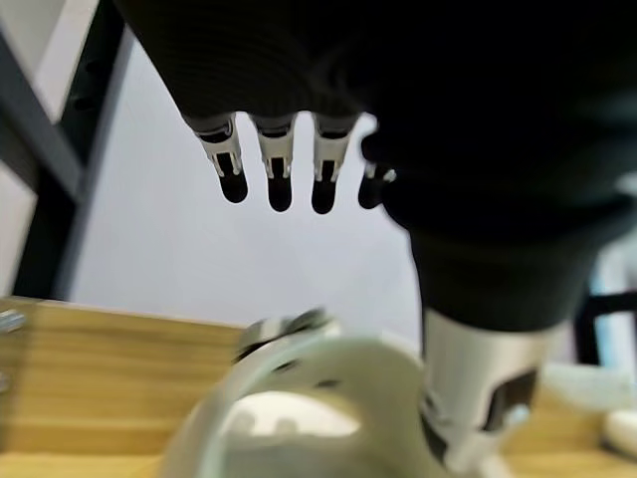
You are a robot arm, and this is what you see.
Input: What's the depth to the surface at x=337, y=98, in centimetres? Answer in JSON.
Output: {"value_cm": 6.8}
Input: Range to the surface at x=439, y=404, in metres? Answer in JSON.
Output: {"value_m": 0.088}
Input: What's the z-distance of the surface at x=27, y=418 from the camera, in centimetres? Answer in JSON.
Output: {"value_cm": 12.4}
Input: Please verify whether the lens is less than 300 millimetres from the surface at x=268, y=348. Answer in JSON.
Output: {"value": true}
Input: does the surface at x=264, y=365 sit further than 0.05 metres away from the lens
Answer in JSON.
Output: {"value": true}
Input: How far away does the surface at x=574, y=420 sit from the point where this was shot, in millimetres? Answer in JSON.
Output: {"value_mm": 236}
